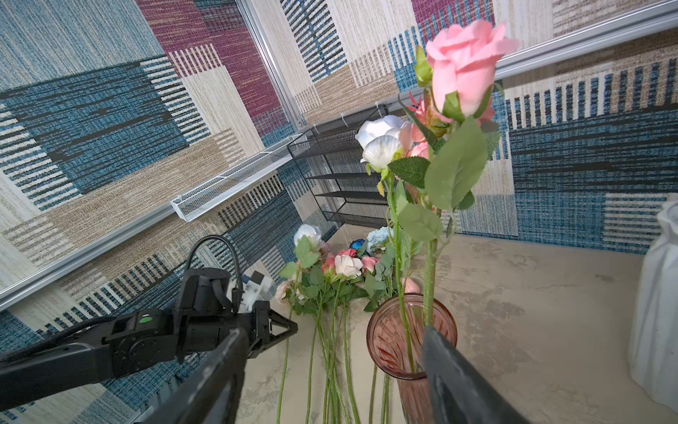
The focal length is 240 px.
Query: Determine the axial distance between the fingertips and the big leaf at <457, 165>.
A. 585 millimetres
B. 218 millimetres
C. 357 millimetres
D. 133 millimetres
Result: D
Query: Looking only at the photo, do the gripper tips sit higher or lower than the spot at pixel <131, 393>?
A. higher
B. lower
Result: A
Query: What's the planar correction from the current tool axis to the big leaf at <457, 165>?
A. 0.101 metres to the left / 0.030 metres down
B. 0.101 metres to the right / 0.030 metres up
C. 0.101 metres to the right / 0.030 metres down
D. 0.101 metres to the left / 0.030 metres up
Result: B
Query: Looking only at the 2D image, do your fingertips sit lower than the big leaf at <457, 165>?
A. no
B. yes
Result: B
